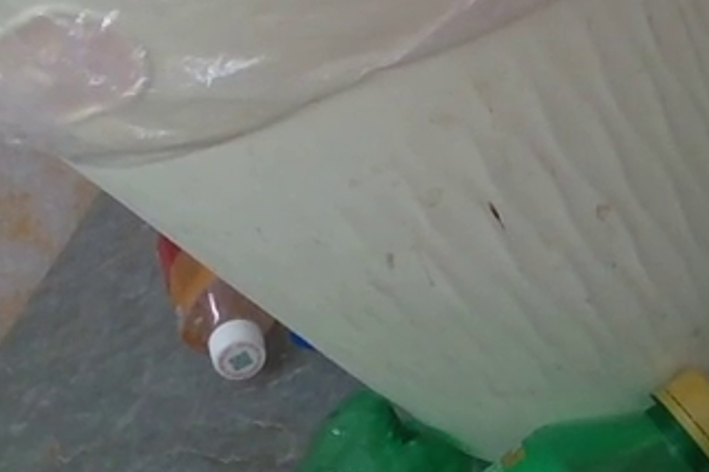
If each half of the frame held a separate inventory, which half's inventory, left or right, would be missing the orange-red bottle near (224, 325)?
right
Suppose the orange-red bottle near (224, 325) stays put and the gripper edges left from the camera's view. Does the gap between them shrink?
yes
